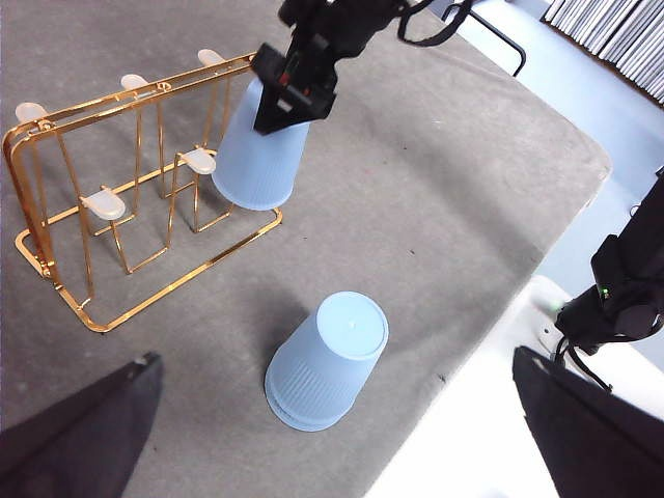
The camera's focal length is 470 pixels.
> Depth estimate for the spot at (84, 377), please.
15.4 in
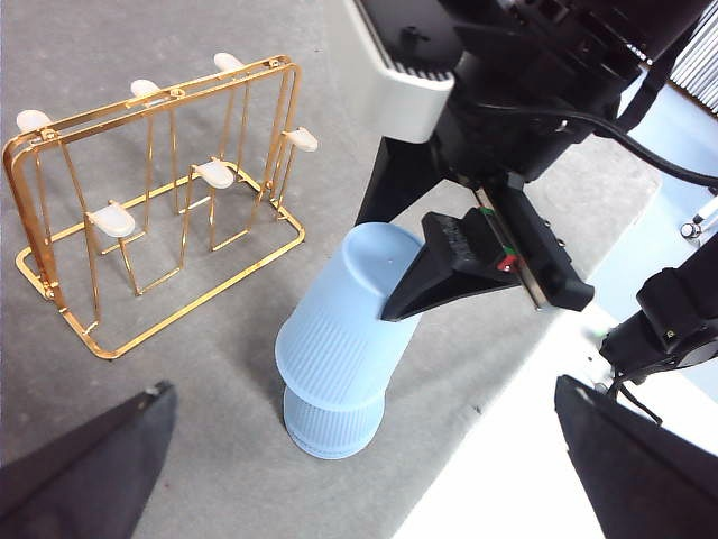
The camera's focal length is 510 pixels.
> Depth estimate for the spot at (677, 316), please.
18.7 in
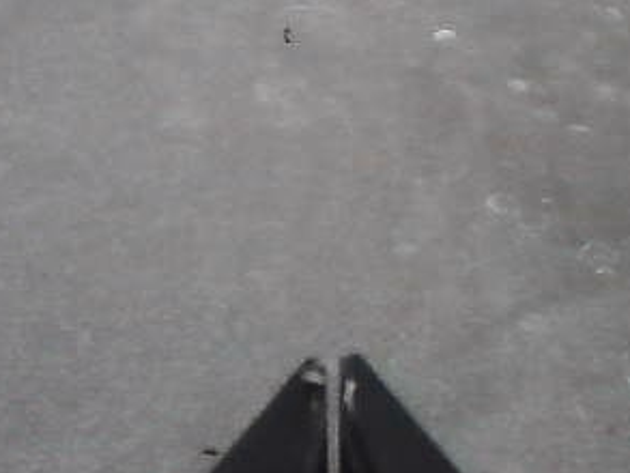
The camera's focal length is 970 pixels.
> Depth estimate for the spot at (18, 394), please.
10.8 in
